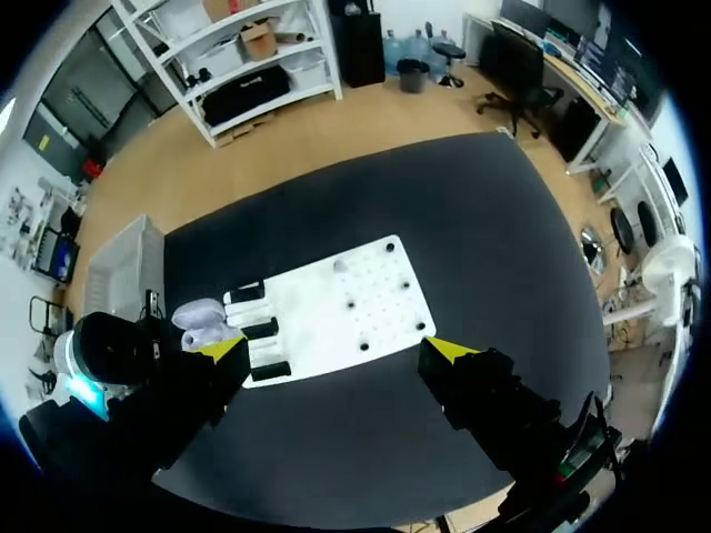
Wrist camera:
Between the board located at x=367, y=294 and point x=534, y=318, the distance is 28cm.
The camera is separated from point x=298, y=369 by 30cm.
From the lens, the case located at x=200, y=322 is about 15cm away.
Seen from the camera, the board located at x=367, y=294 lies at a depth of 33cm.
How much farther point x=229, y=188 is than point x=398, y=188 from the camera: 106cm.
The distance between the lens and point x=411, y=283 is 32cm.
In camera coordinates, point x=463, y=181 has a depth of 37cm.
